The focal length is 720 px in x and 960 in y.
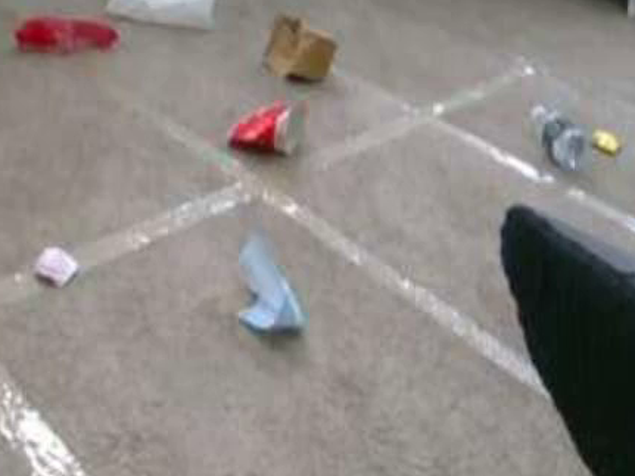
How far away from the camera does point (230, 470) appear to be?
708 millimetres

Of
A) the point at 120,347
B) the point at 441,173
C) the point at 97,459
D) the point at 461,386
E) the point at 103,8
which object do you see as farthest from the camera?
the point at 103,8

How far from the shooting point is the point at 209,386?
791mm

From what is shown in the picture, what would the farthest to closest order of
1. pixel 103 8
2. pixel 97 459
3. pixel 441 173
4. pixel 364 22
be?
pixel 364 22, pixel 103 8, pixel 441 173, pixel 97 459

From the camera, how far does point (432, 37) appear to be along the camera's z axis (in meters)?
2.085

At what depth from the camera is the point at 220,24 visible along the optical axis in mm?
1772

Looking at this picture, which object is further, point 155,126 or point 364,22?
point 364,22

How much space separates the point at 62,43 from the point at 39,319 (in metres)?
0.749

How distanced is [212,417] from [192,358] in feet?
0.256

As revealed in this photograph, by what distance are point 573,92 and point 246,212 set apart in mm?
1140

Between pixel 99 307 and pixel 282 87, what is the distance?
78.4 centimetres

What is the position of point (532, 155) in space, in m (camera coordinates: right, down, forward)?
(0.416, -0.123, 1.549)

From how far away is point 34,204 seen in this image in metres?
0.977

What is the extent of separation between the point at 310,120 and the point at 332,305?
1.707 feet

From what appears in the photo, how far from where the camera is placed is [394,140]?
1.447 m

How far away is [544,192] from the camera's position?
1.426 m

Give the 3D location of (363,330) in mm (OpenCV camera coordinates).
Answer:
(54, 89, 943)

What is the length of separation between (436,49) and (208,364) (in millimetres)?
1334

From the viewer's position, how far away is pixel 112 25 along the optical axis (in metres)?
1.607

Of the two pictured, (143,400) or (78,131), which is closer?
(143,400)

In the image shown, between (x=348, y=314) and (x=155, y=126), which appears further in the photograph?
(x=155, y=126)

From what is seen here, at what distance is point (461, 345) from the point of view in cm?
97.6

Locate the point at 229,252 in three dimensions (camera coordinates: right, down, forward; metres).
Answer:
(-0.124, 0.016, 1.003)
